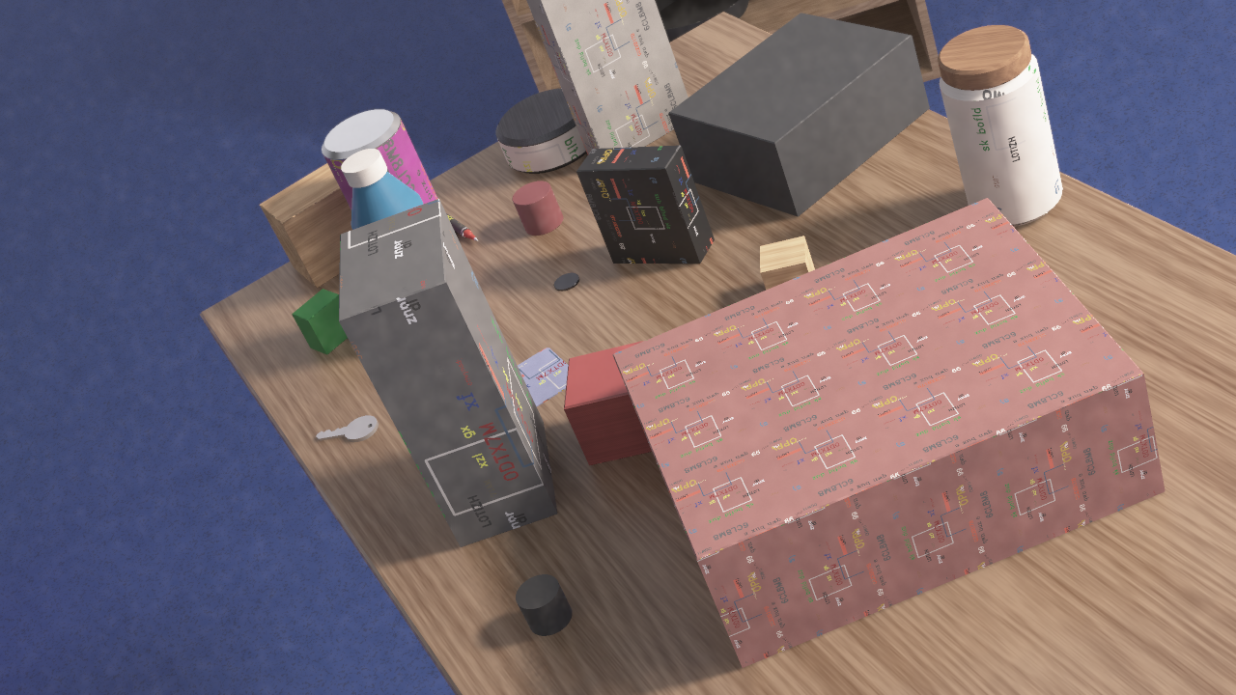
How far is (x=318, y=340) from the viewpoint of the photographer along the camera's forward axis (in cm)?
127.4

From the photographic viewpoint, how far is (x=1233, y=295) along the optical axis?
3.289 ft

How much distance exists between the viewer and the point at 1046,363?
87.8 cm

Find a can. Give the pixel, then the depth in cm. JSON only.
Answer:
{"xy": [540, 134], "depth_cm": 137.3}

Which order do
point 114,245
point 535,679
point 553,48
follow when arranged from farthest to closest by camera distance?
point 114,245, point 553,48, point 535,679

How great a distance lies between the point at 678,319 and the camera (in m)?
1.168

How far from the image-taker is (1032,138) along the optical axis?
1.083m

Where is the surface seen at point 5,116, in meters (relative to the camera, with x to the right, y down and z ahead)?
(-1.619, -0.611, 4.384)

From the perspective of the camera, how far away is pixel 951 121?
1.094 m

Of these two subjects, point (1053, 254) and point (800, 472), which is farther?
point (1053, 254)

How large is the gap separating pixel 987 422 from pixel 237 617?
181.5 centimetres

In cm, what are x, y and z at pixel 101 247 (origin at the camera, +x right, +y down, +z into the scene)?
(-111.5, -21.6, 358.4)

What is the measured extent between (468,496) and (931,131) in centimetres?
47.2

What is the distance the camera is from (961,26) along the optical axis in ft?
10.261

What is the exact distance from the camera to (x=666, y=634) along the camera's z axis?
0.937 meters

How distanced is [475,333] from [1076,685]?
1.278 ft

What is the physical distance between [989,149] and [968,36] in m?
0.076

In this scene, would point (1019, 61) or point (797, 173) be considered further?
point (797, 173)
